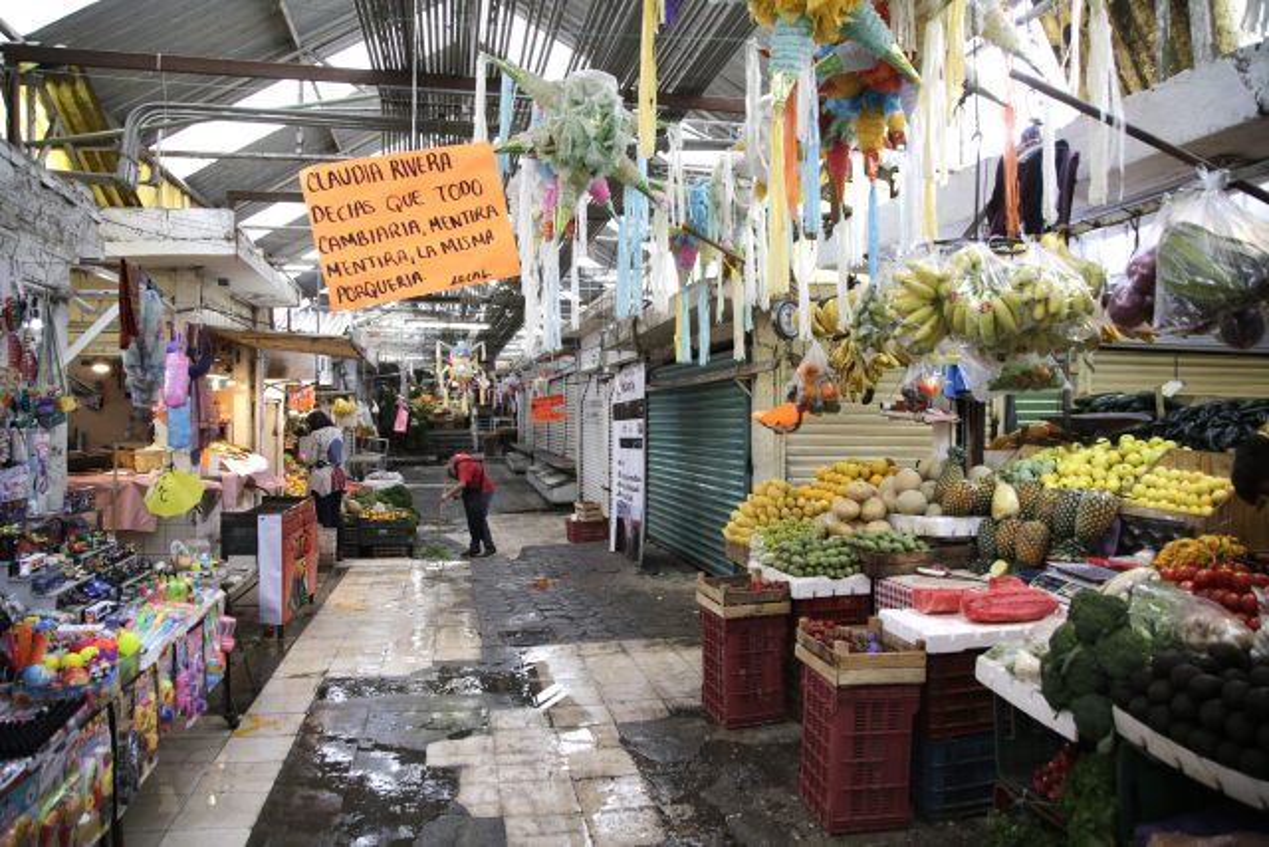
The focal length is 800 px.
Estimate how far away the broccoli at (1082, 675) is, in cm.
284.0
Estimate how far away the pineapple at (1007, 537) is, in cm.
528.9
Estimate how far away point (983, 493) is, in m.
5.715
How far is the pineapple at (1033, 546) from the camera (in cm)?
509.4
